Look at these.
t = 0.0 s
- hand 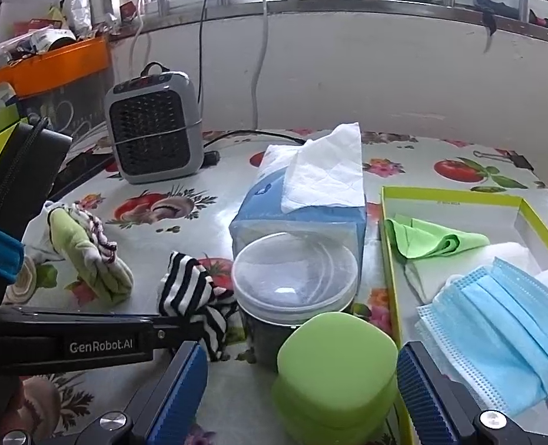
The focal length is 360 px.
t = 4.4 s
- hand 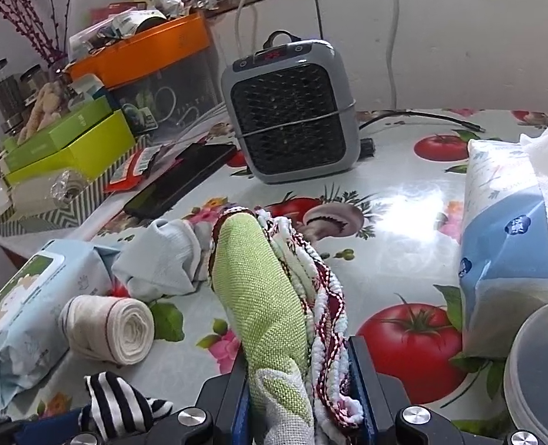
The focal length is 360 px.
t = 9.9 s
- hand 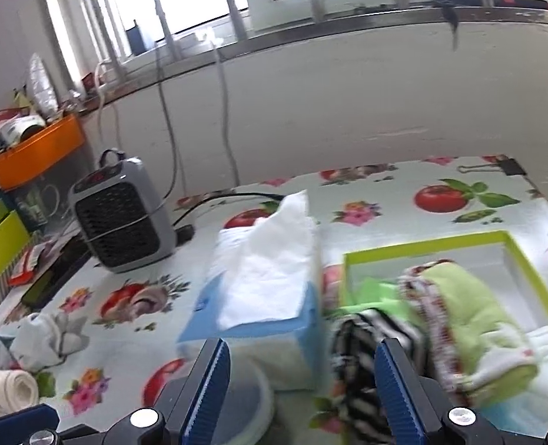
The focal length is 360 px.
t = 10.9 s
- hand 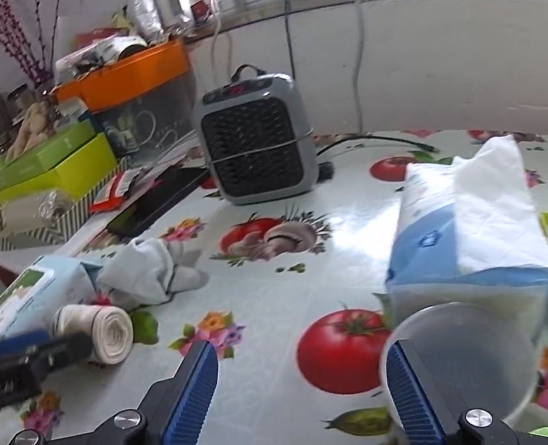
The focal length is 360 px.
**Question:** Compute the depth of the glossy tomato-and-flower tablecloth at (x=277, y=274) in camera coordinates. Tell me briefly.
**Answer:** 29.7 cm, roughly.

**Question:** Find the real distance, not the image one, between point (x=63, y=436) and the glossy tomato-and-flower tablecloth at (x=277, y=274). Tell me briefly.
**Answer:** 22.3 cm

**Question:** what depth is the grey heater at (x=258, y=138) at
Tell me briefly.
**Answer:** Somewhere near 36.2 cm.

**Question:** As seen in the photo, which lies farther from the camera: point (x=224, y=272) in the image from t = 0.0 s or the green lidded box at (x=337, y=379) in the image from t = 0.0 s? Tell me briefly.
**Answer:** It would be point (x=224, y=272) in the image from t = 0.0 s.

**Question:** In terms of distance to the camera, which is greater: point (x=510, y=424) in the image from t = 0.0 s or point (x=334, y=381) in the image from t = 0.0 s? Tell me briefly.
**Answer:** I'd go with point (x=334, y=381) in the image from t = 0.0 s.

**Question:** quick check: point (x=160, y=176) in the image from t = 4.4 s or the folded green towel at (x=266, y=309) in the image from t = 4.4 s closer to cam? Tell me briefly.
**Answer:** The folded green towel at (x=266, y=309) in the image from t = 4.4 s is closest.

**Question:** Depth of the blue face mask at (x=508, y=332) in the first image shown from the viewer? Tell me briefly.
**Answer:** Approximately 14.7 cm.

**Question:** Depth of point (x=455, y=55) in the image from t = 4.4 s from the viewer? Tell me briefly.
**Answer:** About 47.2 cm.

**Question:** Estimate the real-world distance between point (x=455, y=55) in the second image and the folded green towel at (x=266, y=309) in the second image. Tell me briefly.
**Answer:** The distance is about 54.6 cm.

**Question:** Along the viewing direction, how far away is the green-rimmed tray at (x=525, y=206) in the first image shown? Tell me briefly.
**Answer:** Estimated at 28.7 cm.

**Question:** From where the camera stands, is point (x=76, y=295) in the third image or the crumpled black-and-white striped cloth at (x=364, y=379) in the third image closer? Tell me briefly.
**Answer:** The crumpled black-and-white striped cloth at (x=364, y=379) in the third image.

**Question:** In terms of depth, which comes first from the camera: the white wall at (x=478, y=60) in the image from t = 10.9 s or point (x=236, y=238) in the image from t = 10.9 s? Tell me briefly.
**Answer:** Point (x=236, y=238) in the image from t = 10.9 s is nearer.

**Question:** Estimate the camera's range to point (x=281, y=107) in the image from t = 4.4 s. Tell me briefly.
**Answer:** Its depth is about 32.2 cm.

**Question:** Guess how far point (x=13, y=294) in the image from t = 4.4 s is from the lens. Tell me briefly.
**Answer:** Depth: 24.6 cm.

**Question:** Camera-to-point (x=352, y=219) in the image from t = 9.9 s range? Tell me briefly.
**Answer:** Looks like 41.2 cm.

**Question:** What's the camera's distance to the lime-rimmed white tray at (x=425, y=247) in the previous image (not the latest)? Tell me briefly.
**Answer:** 28.6 cm, roughly.

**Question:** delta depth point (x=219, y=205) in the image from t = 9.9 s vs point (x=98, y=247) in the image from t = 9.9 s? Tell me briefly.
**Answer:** 11.5 cm.

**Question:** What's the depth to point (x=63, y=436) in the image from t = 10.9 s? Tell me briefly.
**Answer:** It's about 20.6 cm away.

